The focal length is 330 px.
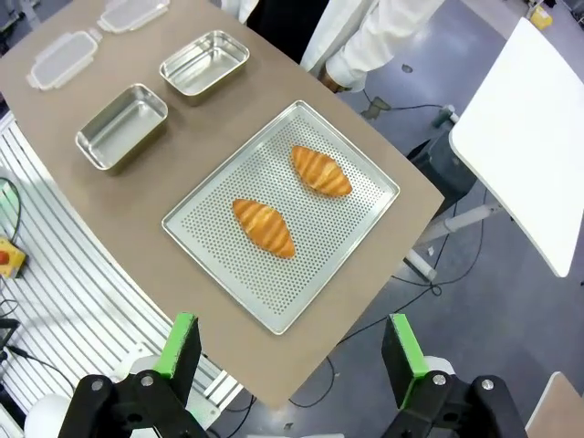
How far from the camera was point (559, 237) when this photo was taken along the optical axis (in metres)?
0.79

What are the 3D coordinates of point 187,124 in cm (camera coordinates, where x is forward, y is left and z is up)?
(65.8, 22.3, 21.2)

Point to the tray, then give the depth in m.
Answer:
(365, 196), 0.689 m

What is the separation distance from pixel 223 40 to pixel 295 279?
1.836ft

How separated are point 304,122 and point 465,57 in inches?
87.90

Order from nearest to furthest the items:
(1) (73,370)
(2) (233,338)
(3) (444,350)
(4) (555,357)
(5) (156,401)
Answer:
(5) (156,401) → (2) (233,338) → (1) (73,370) → (3) (444,350) → (4) (555,357)

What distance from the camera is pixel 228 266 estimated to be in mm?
603

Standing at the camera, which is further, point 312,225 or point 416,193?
point 416,193

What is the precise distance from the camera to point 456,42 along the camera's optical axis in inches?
84.91

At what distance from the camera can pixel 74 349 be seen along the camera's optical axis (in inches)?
24.64

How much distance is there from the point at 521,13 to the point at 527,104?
3.40 metres

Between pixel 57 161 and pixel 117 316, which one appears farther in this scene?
pixel 117 316

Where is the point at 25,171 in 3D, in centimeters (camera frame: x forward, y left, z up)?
(68.6, 73.0, 14.6)

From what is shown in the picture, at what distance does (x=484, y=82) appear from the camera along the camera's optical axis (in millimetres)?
869

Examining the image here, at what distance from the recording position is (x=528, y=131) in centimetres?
86.7

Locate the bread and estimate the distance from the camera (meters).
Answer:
[264, 228], 0.586 meters

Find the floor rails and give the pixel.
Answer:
(64,301)

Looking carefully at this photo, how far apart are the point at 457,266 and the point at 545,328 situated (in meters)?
0.93

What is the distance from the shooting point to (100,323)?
0.65 meters

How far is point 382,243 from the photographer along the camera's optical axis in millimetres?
672
